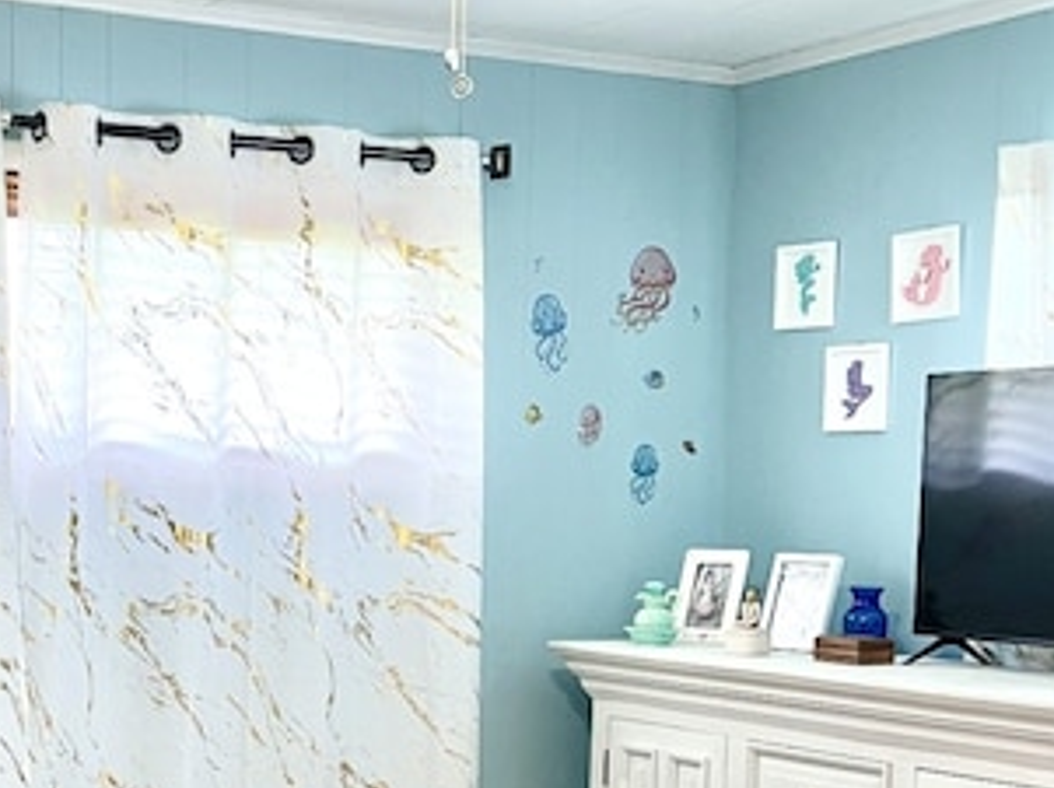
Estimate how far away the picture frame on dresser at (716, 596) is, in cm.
501.2
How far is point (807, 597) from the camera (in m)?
4.793
